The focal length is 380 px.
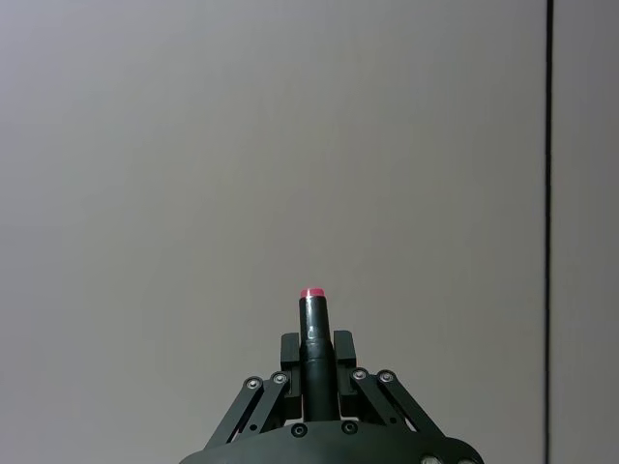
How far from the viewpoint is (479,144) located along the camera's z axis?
0.261 meters

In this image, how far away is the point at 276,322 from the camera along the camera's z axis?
324 mm

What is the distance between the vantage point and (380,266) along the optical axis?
11.58 inches

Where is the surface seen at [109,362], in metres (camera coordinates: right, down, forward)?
(-0.195, 0.129, 0.376)

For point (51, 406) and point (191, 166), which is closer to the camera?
point (191, 166)

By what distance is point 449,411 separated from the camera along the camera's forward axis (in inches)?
12.08

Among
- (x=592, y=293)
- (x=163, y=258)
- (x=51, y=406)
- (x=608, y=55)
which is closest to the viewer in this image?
(x=608, y=55)

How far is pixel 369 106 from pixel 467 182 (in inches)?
3.44

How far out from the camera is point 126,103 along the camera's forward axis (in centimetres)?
31.2

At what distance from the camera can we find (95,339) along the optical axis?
37.4 centimetres

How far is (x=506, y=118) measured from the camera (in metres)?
0.254

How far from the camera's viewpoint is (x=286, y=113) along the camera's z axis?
0.285 metres

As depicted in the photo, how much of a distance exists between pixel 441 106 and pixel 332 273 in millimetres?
146

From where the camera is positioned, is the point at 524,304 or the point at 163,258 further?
the point at 163,258

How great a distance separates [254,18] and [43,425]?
0.472 m

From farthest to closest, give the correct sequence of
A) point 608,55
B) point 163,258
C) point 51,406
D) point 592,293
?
point 51,406
point 163,258
point 592,293
point 608,55

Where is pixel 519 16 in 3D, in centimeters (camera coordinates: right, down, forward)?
(13.6, -13.7, 24.0)

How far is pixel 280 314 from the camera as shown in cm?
32.2

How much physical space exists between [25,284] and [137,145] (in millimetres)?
200

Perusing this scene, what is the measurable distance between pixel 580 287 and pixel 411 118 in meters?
0.169

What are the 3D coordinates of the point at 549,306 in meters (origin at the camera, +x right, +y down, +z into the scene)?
(0.176, 0.054, 0.273)

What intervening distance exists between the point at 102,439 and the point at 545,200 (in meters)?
0.473

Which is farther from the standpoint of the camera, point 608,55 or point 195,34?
point 195,34
